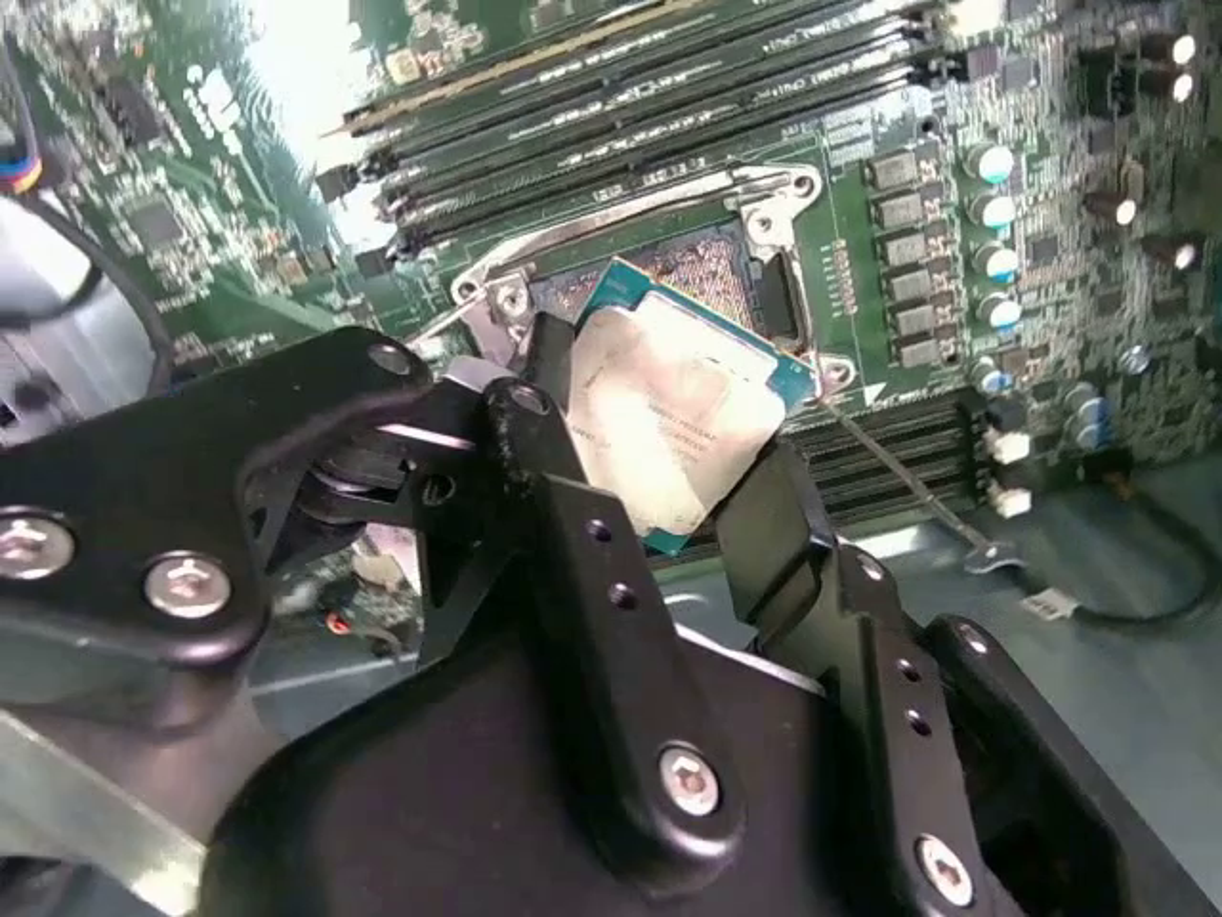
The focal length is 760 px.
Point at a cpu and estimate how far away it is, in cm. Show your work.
Location: (669, 409)
Edges: (571, 357), (748, 466)
Apparent size = sqrt((748 - 571)^2 + (466 - 357)^2) = 208 px
Physical size: about 4.3 cm
Depth = focal length * physical size / apparent size = 760 * 4.3 / 208 = 15.7 cm
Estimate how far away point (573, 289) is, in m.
0.21
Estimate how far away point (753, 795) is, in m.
0.07
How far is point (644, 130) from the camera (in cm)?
18.8
